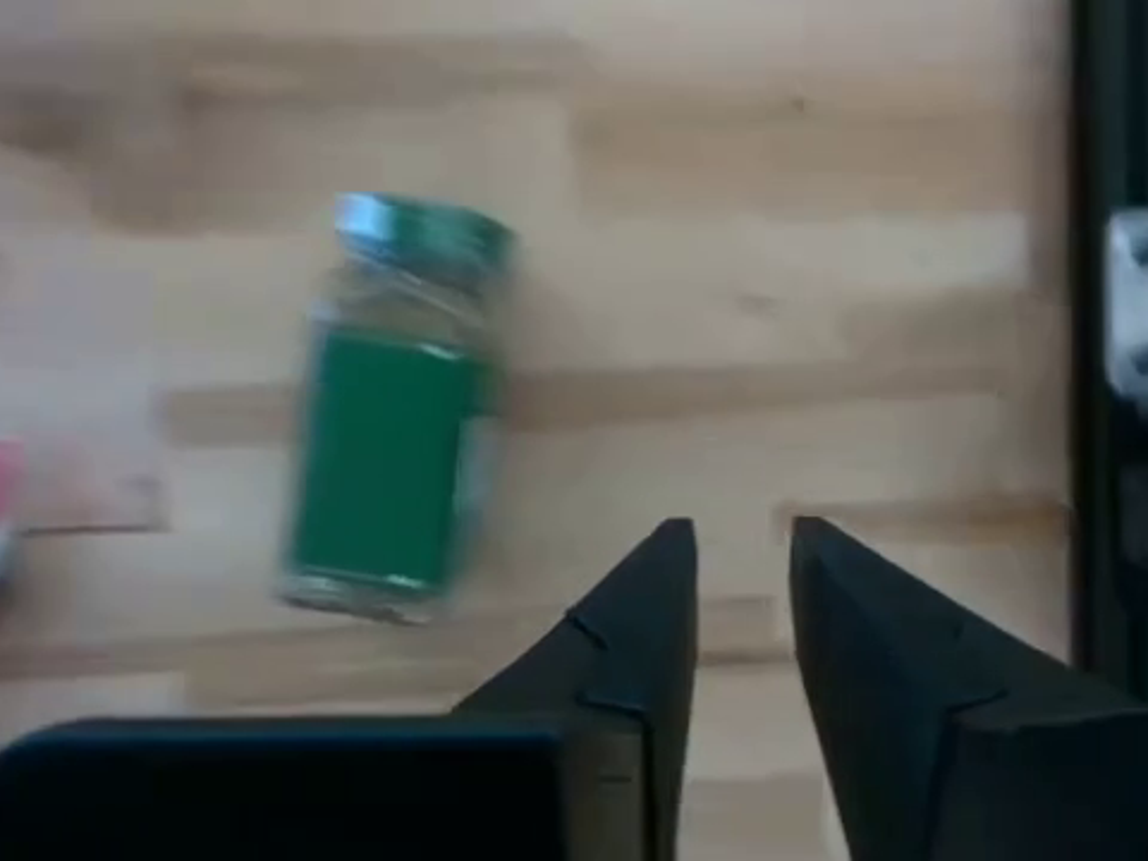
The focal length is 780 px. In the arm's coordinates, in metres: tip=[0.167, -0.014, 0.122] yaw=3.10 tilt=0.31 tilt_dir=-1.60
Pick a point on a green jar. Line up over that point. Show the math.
Green jar: at (395, 407)
Where the gripper would land: (717, 466)
Error right in the picture ≈ -0.083 m
Error up in the picture ≈ 0.019 m
Picture right, in the arm's axes = (cos(yaw), sin(yaw)) = (cos(3.10), sin(3.10)) = (-0.999, 0.042)
Picture up, in the arm's axes = (-sin(yaw), cos(yaw)) = (-0.042, -0.999)
Move = error right × picture right + error up × picture up = -0.083 × (-0.999, 0.042) + 0.019 × (-0.042, -0.999) = (0.082, -0.022) m
New position = tip + move = (0.167, -0.014) + (0.082, -0.022) = (0.249, -0.036) m
Length of the move = √(0.082² + (-0.022)²) = 0.085 m
Lined up already (within 0.02 m)? 0.085 ≥ 0.02, so no
